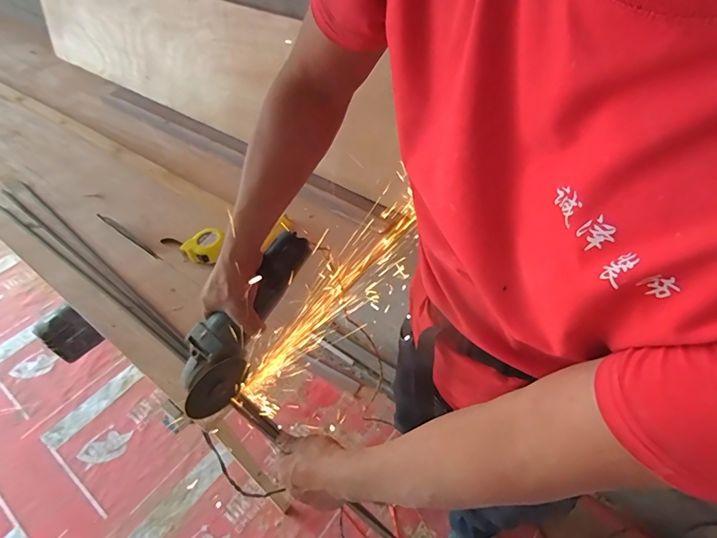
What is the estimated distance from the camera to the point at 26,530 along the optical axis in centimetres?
121.4

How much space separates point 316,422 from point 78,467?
760mm

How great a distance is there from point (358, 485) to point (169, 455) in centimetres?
121.3

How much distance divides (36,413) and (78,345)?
0.95 meters

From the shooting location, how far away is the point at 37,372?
1600 millimetres

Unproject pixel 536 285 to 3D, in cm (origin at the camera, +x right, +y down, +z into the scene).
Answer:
(11.0, 1.0, 24.3)

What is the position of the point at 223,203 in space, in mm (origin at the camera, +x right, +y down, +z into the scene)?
(-288, -141, 885)

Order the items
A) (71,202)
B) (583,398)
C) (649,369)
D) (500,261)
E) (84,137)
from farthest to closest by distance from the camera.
(84,137) → (71,202) → (500,261) → (583,398) → (649,369)

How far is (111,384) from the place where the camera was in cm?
154.9

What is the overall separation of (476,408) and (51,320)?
0.84m

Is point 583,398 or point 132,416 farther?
point 132,416

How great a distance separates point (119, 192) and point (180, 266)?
1.037 feet

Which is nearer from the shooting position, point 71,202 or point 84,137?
point 71,202

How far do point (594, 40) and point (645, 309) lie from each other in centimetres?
12.7

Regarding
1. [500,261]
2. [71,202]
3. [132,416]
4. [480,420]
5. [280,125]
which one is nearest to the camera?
[500,261]

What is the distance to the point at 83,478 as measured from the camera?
131.8cm

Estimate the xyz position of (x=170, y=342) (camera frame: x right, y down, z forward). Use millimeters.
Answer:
(-300, 118, 666)

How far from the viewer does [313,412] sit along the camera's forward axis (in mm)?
1439

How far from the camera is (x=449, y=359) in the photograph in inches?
16.54

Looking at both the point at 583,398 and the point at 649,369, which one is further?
the point at 583,398

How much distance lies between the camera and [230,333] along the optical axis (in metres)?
0.54

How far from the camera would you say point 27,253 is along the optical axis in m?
0.81

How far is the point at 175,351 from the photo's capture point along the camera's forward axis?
0.65 m
